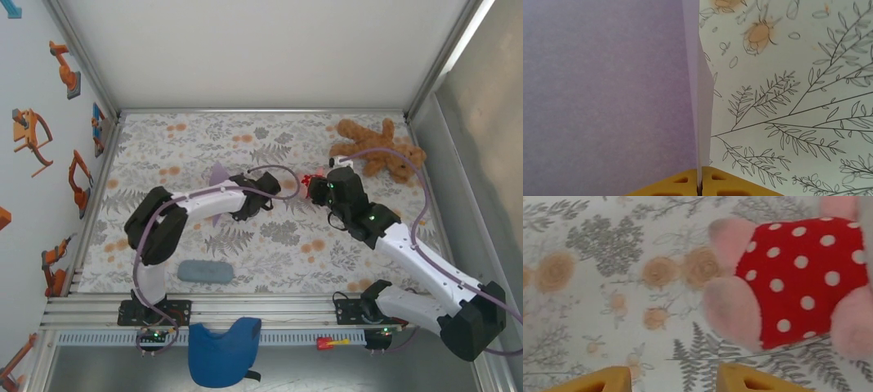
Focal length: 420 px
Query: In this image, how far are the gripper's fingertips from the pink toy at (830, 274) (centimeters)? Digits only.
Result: 16.8
